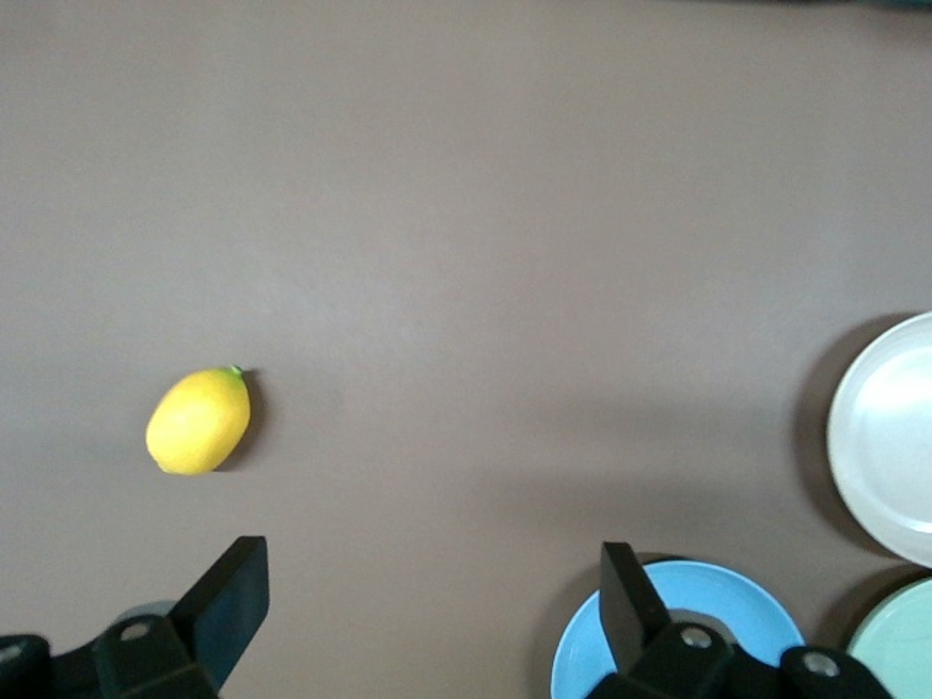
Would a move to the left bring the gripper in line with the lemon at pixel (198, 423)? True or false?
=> True
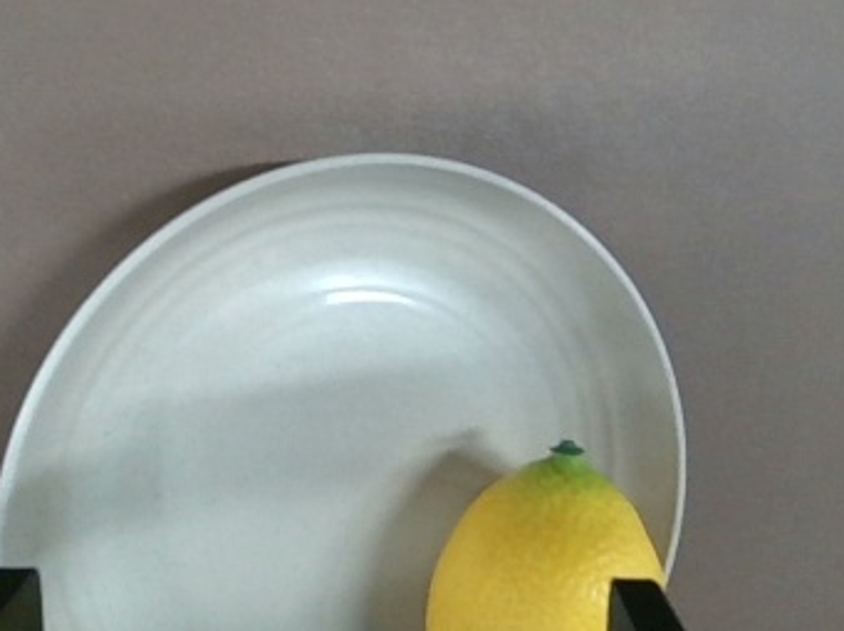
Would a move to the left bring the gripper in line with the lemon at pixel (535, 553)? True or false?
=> False
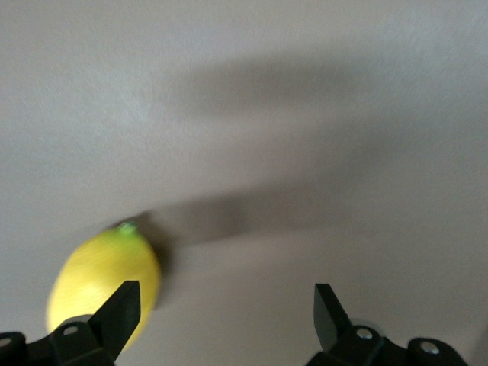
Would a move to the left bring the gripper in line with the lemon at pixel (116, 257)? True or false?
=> True
